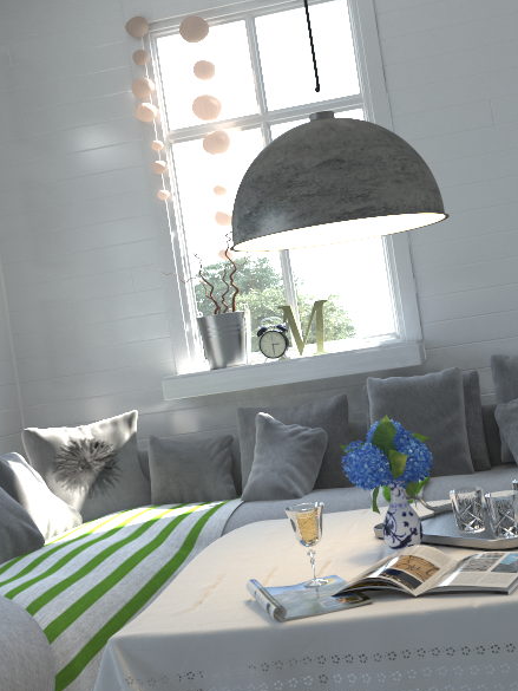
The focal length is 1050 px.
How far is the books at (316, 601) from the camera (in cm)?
244.1
